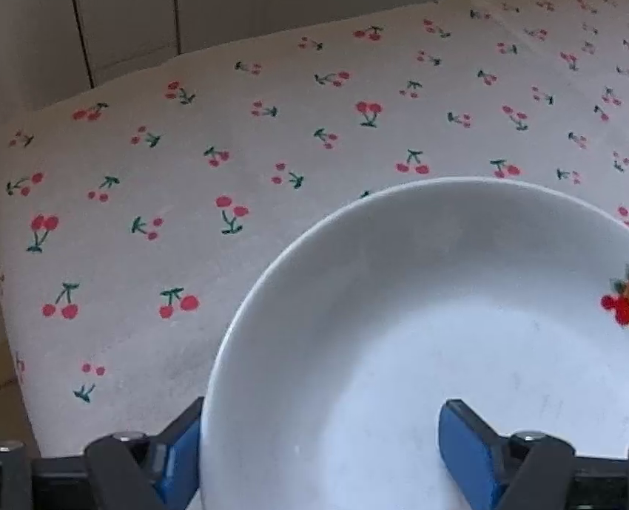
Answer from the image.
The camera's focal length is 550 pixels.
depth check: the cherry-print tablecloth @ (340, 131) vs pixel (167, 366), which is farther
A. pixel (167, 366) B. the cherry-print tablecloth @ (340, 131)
B.

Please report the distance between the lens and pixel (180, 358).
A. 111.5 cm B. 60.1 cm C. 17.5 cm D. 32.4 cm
C.

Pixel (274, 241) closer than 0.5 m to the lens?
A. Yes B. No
A.

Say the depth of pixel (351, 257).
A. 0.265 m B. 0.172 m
B.

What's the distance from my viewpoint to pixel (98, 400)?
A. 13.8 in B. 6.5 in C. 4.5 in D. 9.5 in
B.

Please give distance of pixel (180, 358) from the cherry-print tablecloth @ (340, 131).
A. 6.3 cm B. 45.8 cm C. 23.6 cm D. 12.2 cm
D.

